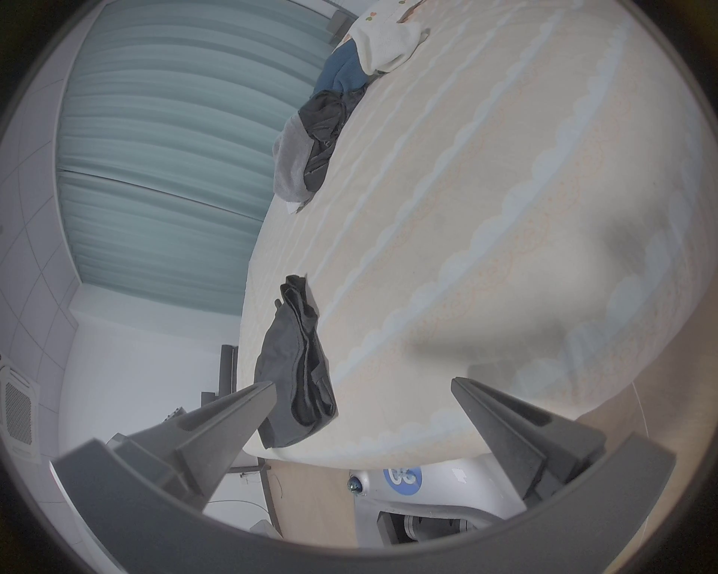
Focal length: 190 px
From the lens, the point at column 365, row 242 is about 20.0 cm away.
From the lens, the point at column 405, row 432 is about 11.3 cm away.
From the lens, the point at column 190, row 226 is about 140.2 cm away.
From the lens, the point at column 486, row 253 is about 9.7 cm away.
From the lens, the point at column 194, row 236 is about 148.8 cm away.
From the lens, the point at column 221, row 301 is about 220.9 cm away.
